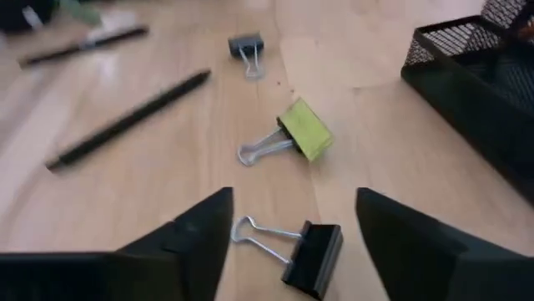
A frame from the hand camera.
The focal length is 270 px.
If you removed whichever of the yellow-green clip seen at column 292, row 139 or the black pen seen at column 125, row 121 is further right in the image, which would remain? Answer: The black pen.
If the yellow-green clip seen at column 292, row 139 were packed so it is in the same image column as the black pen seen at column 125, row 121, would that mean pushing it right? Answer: No.
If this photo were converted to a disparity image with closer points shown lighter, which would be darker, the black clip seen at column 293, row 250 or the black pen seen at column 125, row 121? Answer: The black pen.
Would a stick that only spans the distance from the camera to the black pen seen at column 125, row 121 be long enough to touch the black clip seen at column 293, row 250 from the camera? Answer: Yes.
